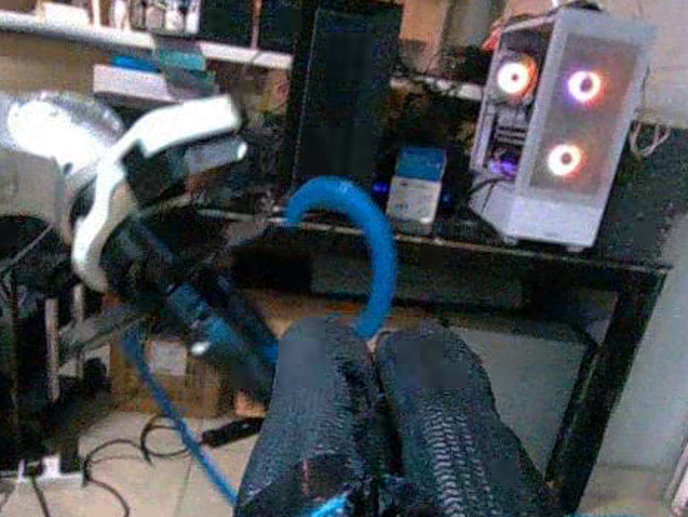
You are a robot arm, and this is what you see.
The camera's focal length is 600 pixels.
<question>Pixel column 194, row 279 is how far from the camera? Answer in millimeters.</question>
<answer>Approx. 278mm</answer>
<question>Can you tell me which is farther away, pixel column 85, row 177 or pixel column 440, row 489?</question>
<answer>Pixel column 85, row 177</answer>
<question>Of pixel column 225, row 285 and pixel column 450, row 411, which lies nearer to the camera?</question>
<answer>Pixel column 450, row 411</answer>
